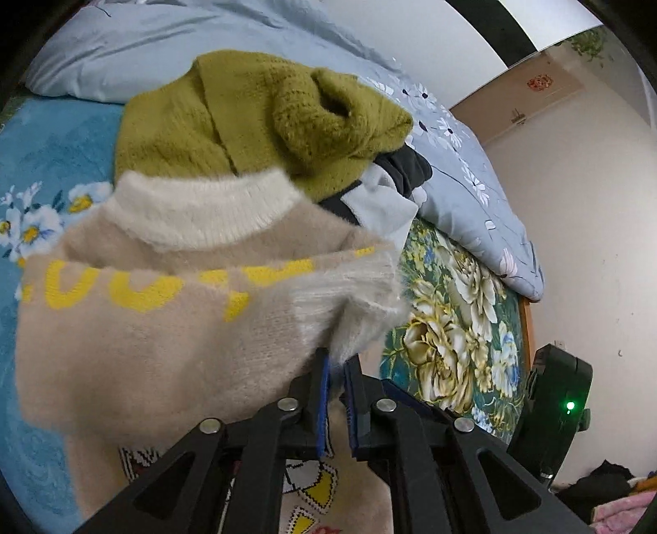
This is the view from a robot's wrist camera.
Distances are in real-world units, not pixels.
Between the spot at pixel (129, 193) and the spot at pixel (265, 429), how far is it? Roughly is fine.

178mm.

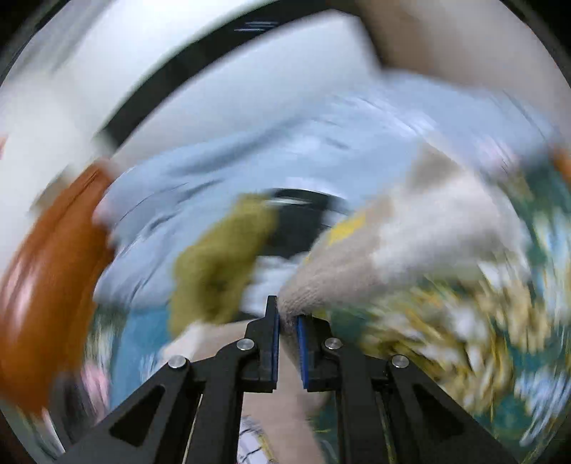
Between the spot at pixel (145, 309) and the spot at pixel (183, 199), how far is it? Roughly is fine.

439mm.

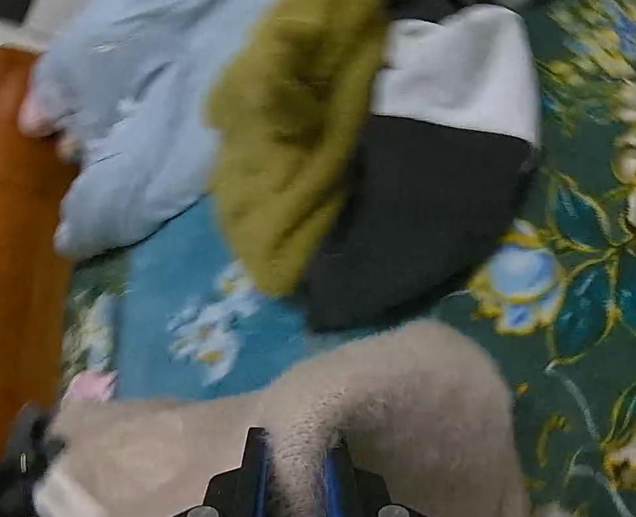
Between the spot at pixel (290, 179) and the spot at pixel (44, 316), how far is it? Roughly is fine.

1059mm.

